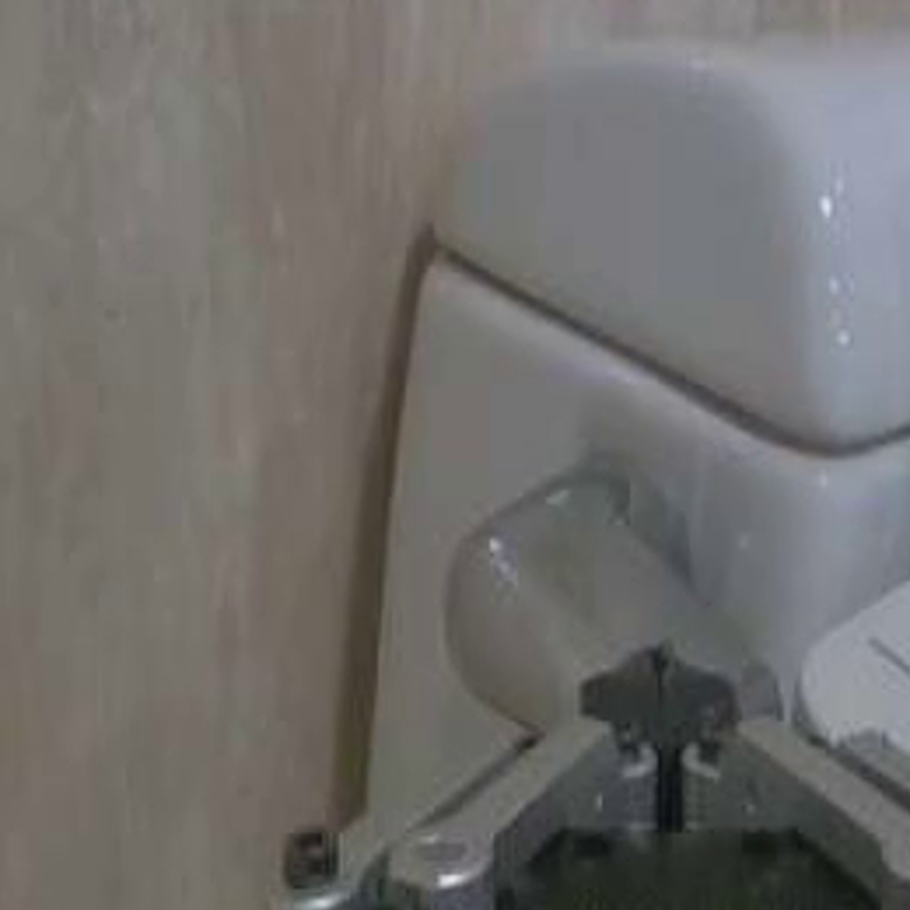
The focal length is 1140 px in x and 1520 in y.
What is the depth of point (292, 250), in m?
0.351
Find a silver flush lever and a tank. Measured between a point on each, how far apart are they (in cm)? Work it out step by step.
Silver flush lever: pixel (568, 582), depth ≈ 25.6 cm
Tank: pixel (754, 274), depth ≈ 27.2 cm
Gap across the image ≈ 6.9 cm
Depth gap = 27.2 - 25.6 = 1.6 cm
Distance = sqrt(gap across the image^2 + depth gap^2) = sqrt(6.9^2 + 1.6^2) = 7.1 cm
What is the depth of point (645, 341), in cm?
29.4
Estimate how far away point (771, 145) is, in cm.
27.2
